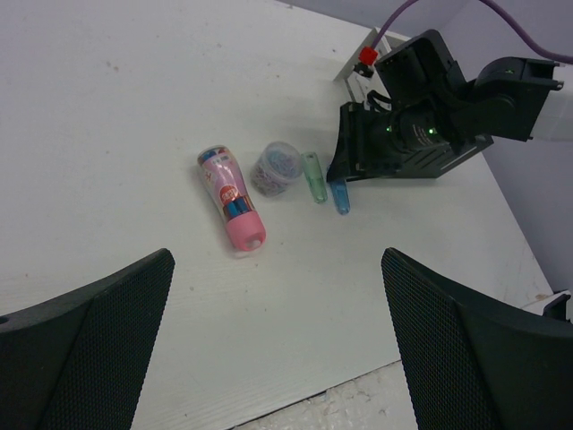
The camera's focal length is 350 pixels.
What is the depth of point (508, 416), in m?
0.069
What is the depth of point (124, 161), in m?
0.414
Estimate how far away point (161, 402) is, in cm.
33.2
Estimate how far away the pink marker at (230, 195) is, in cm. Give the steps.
Physical span ≈ 13.5 cm
Edge pixels: (210, 147), (252, 249)
Apparent span = √((252 − 210)² + (249 − 147)²) = 110 px
Depth = focal length × physical span / apparent span = 350 × 13.5 / 110 = 43.0 cm
